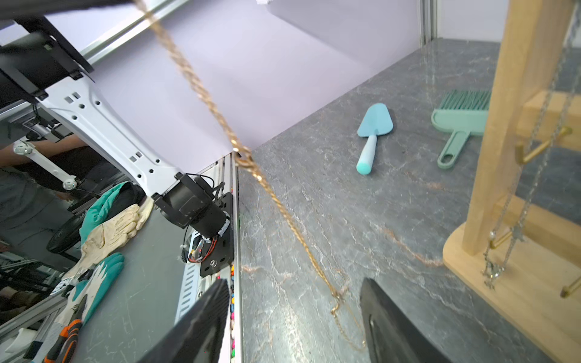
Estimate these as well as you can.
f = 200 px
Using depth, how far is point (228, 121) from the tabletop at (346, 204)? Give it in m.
0.46

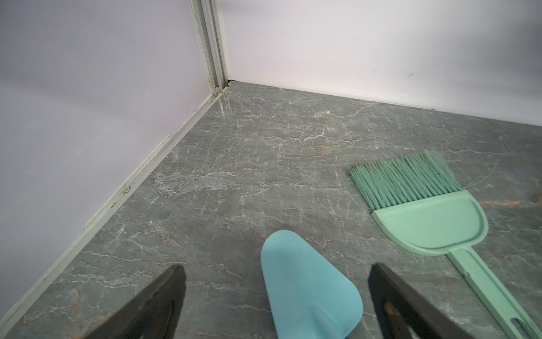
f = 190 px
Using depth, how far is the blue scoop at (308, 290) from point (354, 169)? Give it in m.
0.15

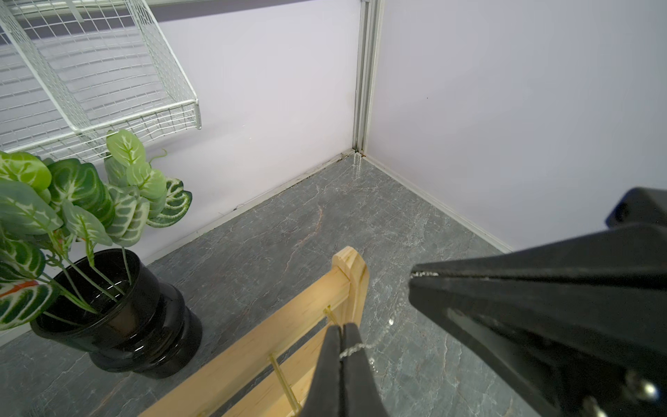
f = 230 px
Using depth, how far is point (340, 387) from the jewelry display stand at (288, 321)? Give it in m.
0.08

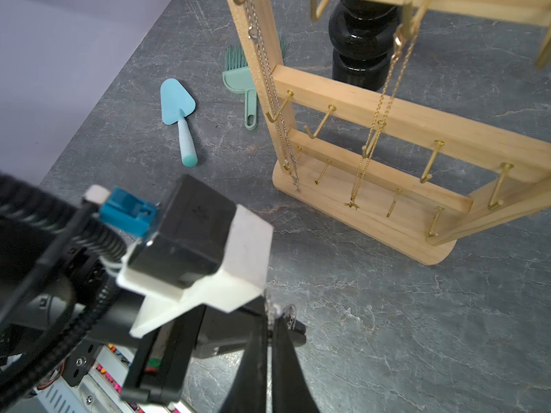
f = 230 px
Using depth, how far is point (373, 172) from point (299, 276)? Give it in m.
0.16

